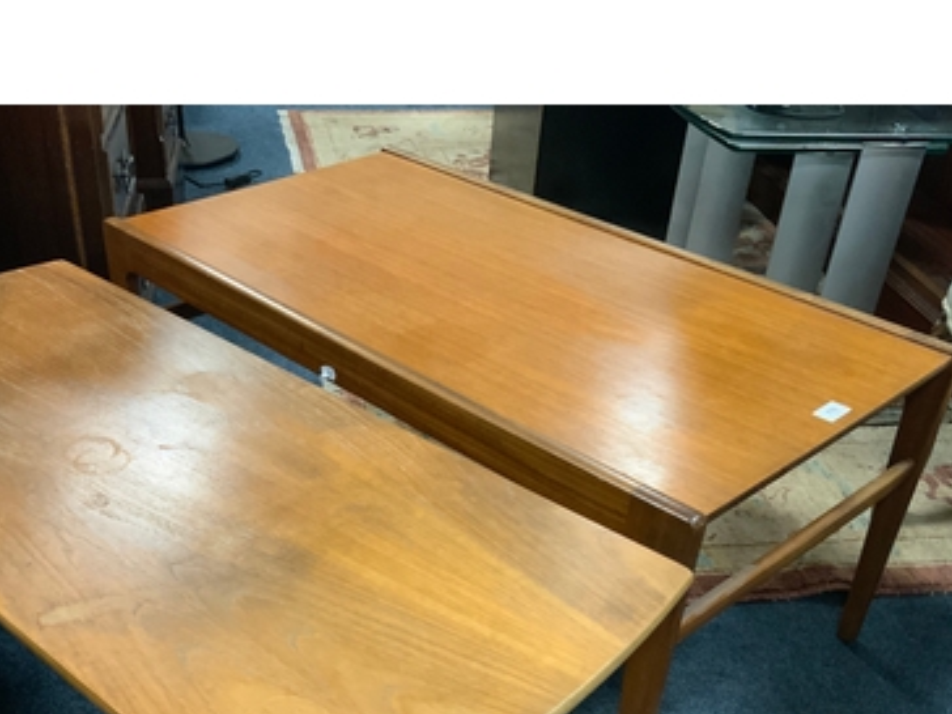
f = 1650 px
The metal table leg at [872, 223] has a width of 0.08 metres.
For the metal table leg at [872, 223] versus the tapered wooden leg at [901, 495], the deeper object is the metal table leg.
